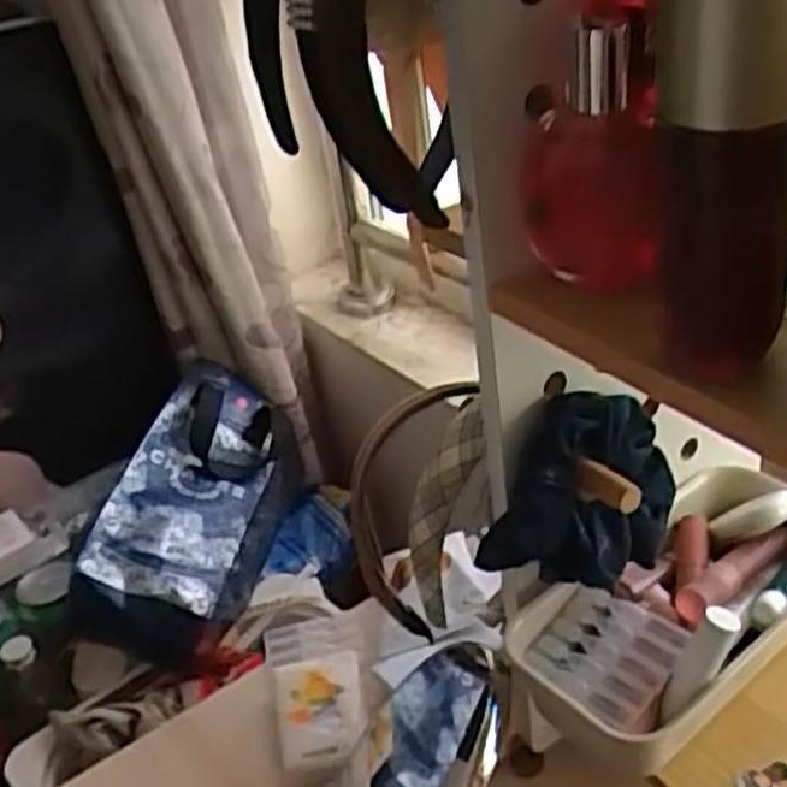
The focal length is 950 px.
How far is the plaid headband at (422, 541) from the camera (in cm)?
53.7
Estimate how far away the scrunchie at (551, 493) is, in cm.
46.7
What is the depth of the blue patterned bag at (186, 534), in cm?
90.6
